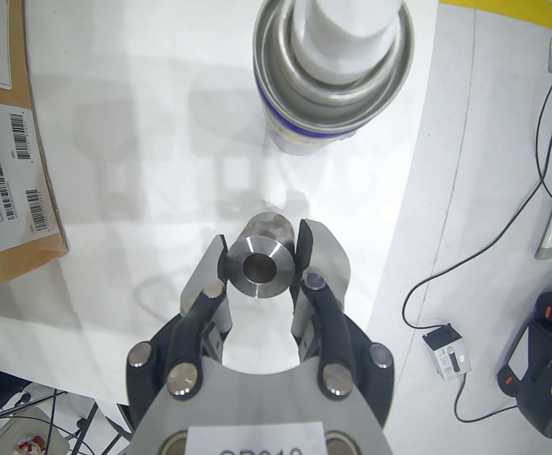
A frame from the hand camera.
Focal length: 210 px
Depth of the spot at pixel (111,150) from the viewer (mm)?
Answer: 152 mm.
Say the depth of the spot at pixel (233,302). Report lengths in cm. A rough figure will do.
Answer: 19 cm.
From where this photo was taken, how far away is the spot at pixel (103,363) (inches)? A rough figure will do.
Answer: 9 in.
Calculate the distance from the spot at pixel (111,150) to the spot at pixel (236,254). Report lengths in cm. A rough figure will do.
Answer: 14 cm.
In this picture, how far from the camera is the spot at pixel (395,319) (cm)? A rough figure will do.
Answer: 88 cm.
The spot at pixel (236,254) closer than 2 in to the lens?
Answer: Nope.
